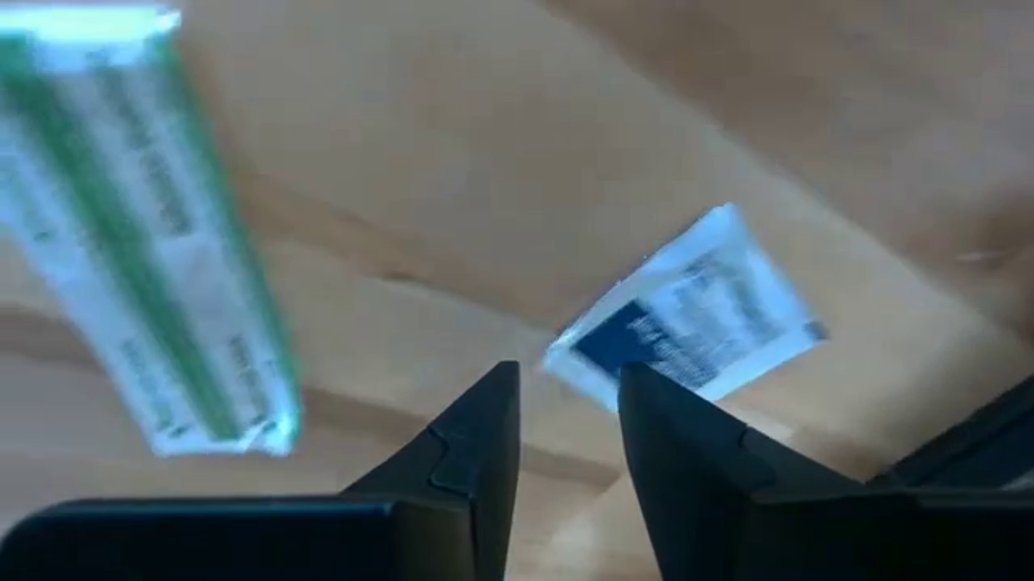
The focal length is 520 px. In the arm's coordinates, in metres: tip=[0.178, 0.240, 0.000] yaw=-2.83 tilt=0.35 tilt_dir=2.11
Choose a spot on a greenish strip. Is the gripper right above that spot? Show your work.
Greenish strip: at (138, 242)
Where the gripper would land: (566, 320)
Error right in the picture ≈ -0.082 m
Error up in the picture ≈ 0.030 m
Picture right, in the arm's axes = (cos(yaw), sin(yaw)) = (cos(-2.83), sin(-2.83)) = (-0.952, -0.307)
Picture up, in the arm's axes = (-sin(yaw), cos(yaw)) = (0.307, -0.952)
Move = error right × picture right + error up × picture up = -0.082 × (-0.952, -0.307) + 0.030 × (0.307, -0.952) = (0.087, -0.003) m
New position = tip + move = (0.178, 0.240) + (0.087, -0.003) = (0.265, 0.237) m
Length of the move = √(0.087² + (-0.003)²) = 0.087 m
Lined up (within 0.02 m)? 0.087 ≥ 0.02, so no
